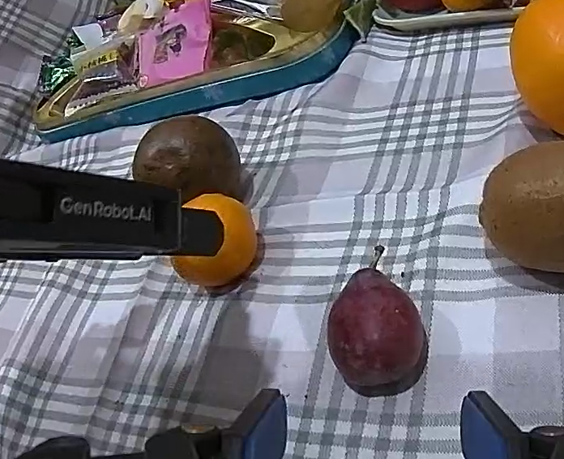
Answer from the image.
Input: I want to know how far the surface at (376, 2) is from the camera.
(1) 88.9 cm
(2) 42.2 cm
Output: 2
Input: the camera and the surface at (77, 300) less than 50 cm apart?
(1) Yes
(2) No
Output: 1
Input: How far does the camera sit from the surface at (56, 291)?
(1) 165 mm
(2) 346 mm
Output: 2
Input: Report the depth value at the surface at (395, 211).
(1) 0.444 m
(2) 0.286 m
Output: 2
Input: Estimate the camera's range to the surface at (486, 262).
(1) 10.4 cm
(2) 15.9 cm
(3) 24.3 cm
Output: 3
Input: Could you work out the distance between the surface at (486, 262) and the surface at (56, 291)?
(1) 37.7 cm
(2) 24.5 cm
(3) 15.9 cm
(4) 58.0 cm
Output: 2
